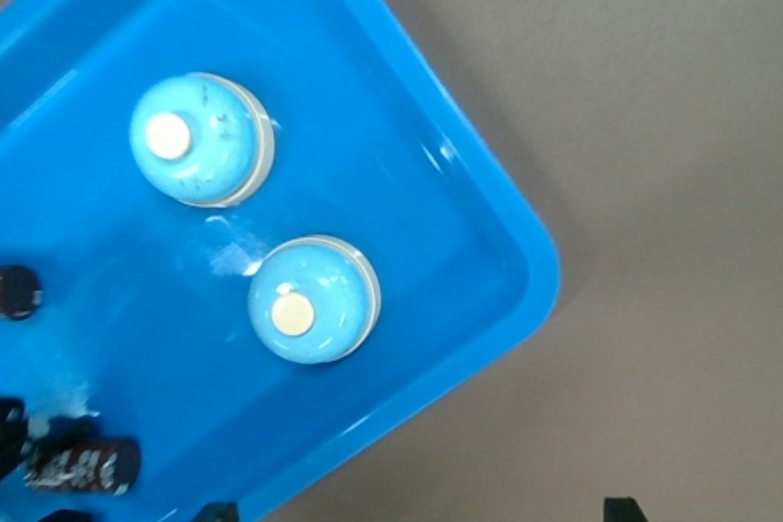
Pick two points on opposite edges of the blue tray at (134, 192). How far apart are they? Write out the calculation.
Actual size ≈ 26.2 cm
Endpoints: (5, 10), (331, 470)
Size in pixels = sqrt((331 - 5)^2 + (470 - 10)^2) = 564 px
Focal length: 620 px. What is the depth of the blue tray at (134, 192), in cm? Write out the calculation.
Distance from the camera = focal length * actual size / size in pixels = 620 * 26.2 / 564 = 28.8 cm
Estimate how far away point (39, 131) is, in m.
0.32
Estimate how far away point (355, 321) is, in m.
0.29
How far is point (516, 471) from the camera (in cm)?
33.4
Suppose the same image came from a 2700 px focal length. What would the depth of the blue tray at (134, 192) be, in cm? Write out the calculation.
Distance from the camera = focal length * actual size / size in pixels = 2700 * 26.2 / 564 = 125.4 cm
